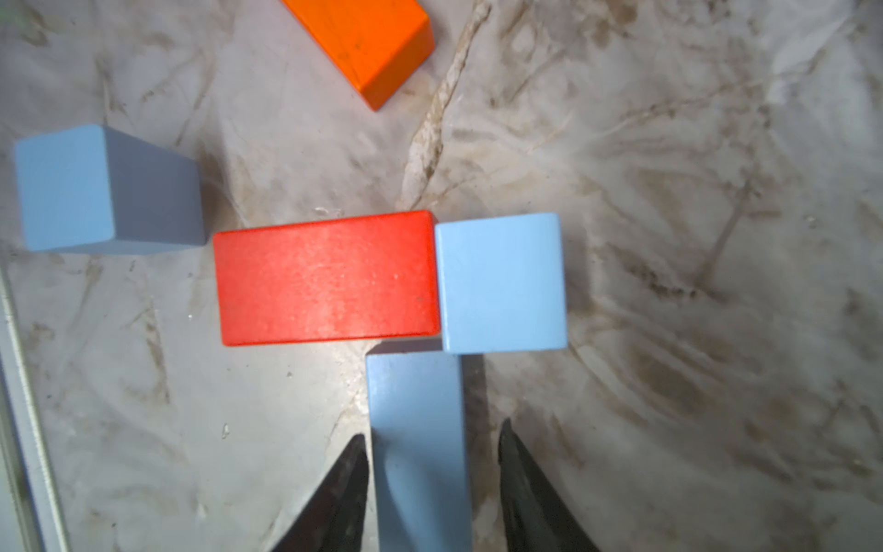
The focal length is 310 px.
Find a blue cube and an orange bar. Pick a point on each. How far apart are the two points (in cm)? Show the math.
Blue cube: pixel (501, 259), depth ≈ 7.3 cm
Orange bar: pixel (375, 37), depth ≈ 9.1 cm
Gap across the image ≈ 7.0 cm
Depth gap = 9.1 − 7.3 = 1.8 cm
Distance = √(gap across the image² + depth gap²) = √(7.0² + 1.8²) = 7.2 cm
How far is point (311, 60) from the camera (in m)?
0.108
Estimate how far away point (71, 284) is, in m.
0.121
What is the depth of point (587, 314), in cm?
9.9
